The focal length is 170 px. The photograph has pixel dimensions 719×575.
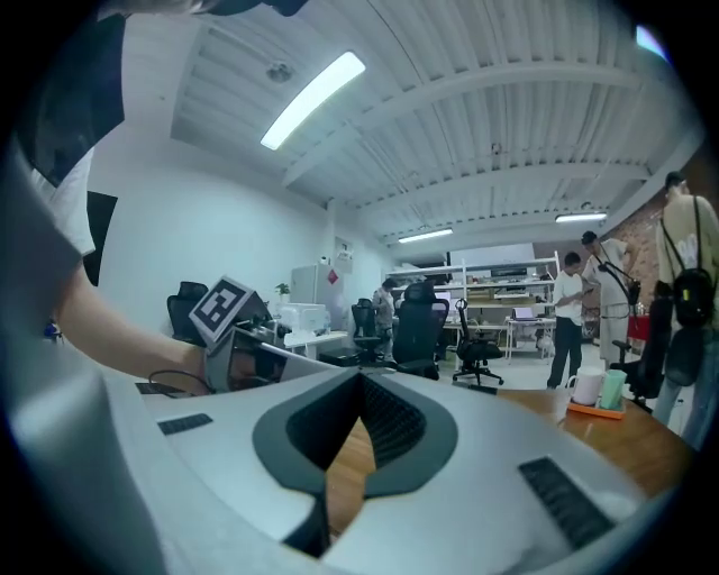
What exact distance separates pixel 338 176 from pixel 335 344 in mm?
2399

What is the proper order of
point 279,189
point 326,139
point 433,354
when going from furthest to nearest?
point 279,189 > point 326,139 > point 433,354

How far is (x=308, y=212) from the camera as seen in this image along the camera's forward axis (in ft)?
8.641

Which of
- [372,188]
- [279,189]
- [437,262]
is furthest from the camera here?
[437,262]

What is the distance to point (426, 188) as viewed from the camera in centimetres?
240.4

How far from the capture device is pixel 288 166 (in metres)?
2.043

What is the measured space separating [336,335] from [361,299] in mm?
1549

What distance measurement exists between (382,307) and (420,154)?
2.334m

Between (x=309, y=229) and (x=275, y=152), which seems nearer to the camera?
(x=275, y=152)

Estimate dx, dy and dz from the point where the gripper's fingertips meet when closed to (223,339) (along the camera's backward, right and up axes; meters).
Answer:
(-0.027, -0.125, 0.001)

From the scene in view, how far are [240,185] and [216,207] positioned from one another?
17.98 inches

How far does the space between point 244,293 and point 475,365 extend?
2.680 m

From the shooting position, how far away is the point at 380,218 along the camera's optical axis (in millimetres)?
3581

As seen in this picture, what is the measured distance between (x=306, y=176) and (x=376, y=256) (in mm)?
2445

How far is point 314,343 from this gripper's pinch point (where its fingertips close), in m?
1.137

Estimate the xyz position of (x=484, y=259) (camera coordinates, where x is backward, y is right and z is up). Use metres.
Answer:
(-4.208, 3.532, 0.730)

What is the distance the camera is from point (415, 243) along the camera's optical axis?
4310 mm

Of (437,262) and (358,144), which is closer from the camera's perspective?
(358,144)

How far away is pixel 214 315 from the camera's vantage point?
0.144 metres

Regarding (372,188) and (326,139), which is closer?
(326,139)

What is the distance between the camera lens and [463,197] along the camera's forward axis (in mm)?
2534

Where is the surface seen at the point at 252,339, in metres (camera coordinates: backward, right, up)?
(-0.149, -0.108, -0.054)

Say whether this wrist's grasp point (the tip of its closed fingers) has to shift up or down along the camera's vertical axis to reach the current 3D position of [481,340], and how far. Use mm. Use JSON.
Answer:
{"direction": "down", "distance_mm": 643}

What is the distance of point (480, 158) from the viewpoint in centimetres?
161.9

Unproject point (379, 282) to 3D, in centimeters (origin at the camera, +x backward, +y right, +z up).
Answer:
(-417.2, 45.0, 7.6)

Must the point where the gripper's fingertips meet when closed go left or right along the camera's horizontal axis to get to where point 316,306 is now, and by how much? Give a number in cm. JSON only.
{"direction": "left", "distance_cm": 38.7}

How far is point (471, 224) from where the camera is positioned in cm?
328.4
